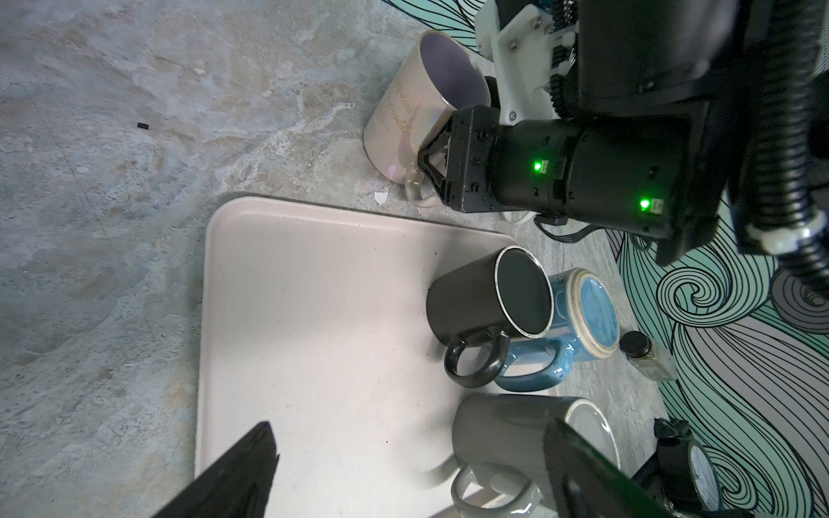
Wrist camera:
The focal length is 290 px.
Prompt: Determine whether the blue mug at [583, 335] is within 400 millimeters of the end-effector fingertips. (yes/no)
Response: yes

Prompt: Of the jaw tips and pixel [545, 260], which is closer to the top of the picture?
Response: pixel [545, 260]

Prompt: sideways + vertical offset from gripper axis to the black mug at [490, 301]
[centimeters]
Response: right by 7.0 centimeters / down by 5.1 centimeters

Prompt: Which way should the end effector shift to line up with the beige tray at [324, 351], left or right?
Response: left

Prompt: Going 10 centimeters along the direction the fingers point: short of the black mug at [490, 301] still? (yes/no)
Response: yes

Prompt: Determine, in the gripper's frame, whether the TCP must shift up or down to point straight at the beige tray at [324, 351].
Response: down

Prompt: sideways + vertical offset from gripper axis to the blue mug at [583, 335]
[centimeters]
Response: right by 16.0 centimeters / down by 8.8 centimeters

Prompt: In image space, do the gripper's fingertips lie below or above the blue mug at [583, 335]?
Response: below

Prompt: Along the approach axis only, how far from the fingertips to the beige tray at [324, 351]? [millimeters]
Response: roughly 126 millimeters

